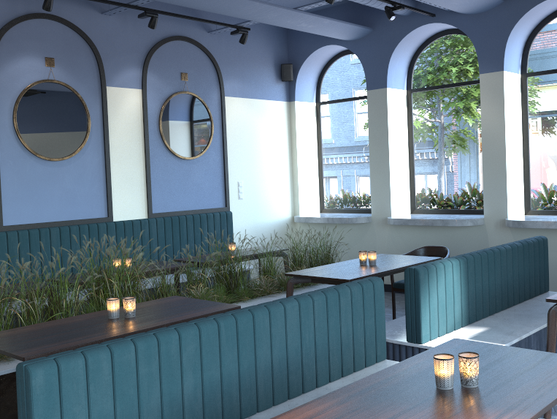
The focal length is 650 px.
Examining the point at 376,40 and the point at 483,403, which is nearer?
the point at 483,403

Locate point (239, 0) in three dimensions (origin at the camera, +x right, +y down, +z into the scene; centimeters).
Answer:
(-40, -219, 676)

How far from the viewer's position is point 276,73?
9357 mm

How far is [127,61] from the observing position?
755 centimetres

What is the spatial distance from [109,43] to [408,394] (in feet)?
20.0

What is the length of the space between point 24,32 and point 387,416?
5.92 metres

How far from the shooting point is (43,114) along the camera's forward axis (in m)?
6.81

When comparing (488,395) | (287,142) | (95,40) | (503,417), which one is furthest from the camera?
(287,142)

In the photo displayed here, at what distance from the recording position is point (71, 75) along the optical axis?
704 centimetres

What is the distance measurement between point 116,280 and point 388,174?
14.5 feet

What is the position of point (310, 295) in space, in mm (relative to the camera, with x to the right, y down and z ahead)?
(171, 454, 3448)

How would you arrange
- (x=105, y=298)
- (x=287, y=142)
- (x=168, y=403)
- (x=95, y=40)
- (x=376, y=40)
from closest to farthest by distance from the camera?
(x=168, y=403) → (x=105, y=298) → (x=95, y=40) → (x=376, y=40) → (x=287, y=142)

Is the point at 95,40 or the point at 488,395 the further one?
the point at 95,40

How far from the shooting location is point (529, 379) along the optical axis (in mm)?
2503

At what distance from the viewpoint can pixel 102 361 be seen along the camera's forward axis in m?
2.52

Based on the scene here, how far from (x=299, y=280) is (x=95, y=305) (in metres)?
1.67

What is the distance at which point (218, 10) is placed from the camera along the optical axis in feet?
22.7

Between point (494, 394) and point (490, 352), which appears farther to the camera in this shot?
point (490, 352)

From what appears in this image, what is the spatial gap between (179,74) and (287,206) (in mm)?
2582

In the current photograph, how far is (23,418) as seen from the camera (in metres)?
2.37

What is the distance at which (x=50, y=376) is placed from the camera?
7.76 ft

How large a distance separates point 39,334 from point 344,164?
6477mm

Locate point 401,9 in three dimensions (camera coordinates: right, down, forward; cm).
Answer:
(136, -223, 713)
